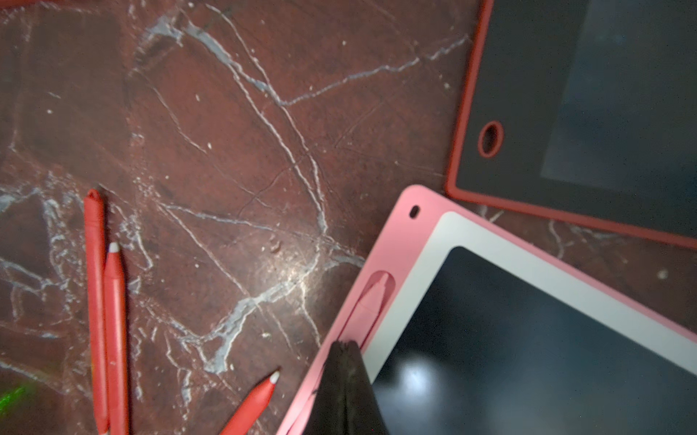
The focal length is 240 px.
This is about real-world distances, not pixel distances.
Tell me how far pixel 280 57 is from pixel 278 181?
0.143ft

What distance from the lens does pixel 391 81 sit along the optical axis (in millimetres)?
88

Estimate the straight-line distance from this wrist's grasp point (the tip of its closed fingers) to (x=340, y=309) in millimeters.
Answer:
15

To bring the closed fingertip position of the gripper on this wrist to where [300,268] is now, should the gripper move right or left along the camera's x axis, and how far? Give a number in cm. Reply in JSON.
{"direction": "left", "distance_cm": 1.8}

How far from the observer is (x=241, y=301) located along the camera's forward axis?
107mm

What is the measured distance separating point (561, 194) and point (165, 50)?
0.155 m

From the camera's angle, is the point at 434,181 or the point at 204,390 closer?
the point at 434,181

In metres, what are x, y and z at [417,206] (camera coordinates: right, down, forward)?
(0.028, -0.003, 0.091)

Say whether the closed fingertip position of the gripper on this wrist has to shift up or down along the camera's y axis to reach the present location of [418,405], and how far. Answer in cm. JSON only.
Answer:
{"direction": "down", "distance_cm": 2.0}

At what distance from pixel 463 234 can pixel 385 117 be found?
48 mm

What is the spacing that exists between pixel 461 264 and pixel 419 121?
51mm

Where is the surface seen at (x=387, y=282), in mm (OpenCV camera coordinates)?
(17, 24, 93)

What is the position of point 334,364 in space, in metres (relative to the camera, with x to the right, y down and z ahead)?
(-0.002, 0.046, 0.079)

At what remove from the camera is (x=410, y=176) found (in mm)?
91

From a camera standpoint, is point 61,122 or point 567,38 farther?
point 61,122

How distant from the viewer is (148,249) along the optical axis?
110 mm

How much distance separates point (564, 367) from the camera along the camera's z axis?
0.291 feet

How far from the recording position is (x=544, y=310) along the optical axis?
3.43 inches

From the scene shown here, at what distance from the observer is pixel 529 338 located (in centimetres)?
8.9

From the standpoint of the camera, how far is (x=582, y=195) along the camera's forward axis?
0.082 meters

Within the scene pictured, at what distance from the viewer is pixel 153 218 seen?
0.353 feet

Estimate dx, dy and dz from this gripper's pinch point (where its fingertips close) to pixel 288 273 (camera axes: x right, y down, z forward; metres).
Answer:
(-0.023, -0.028, 0.007)

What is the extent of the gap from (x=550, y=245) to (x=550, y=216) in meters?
0.012
